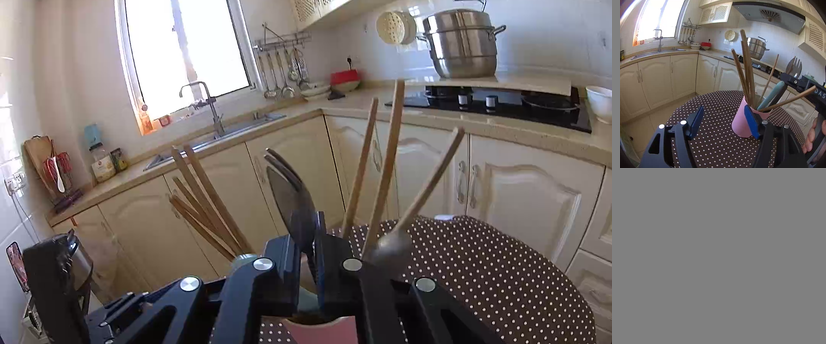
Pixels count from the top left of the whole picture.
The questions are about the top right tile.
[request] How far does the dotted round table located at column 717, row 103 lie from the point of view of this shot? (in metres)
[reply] ~0.303 metres.
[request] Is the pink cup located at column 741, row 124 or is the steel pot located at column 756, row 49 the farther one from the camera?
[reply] The steel pot.
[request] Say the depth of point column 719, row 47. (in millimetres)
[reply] ~1495 millimetres.
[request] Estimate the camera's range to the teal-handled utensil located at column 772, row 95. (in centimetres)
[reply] ~12.0 centimetres.
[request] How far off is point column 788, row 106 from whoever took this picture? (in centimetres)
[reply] ~53.2 centimetres.
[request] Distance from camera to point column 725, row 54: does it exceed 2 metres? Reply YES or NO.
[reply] NO.
